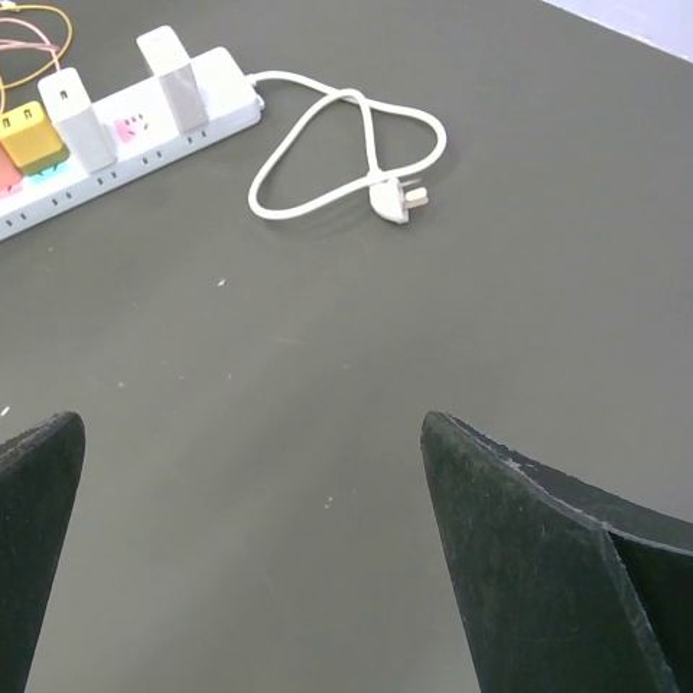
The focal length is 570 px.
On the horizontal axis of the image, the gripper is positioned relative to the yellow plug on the right.
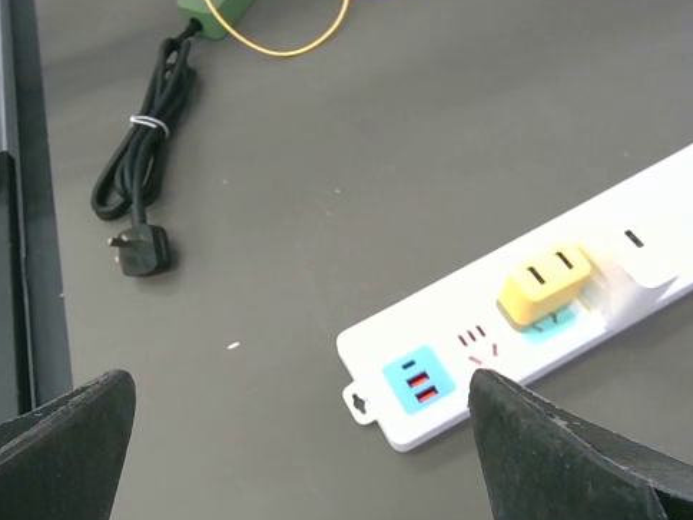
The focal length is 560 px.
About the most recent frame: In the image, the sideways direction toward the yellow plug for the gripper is right.
